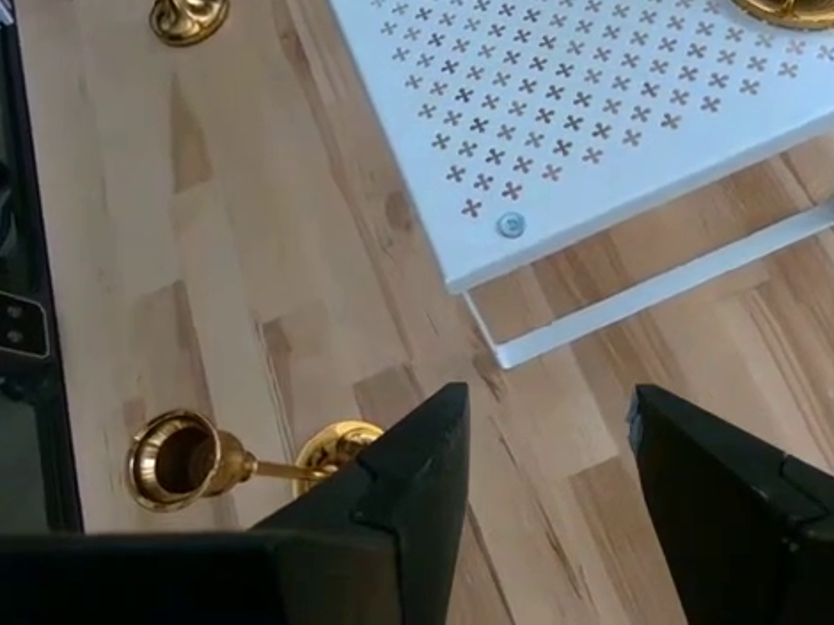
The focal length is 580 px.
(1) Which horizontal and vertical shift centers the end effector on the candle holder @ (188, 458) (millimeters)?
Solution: Left: 121 millimetres, down: 64 millimetres
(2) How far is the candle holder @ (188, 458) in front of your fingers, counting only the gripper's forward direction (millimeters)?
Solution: Around 73 millimetres
